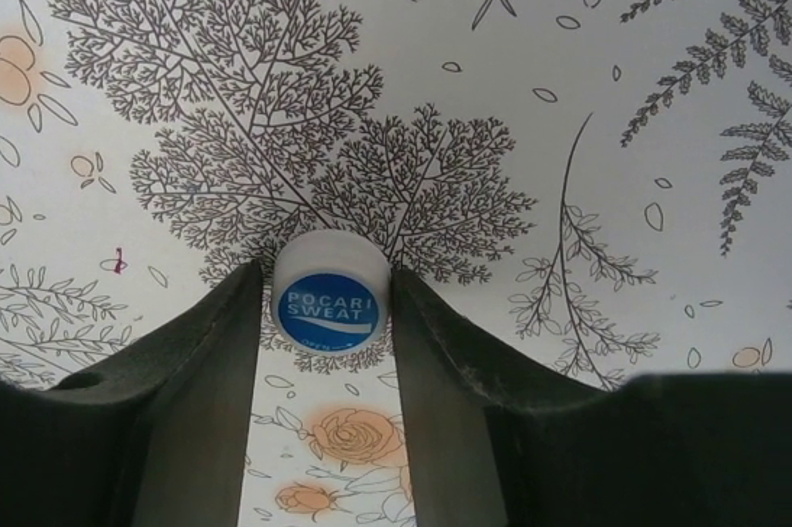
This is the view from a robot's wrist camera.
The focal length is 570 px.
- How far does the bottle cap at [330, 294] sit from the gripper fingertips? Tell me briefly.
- Estimated at 15 mm.
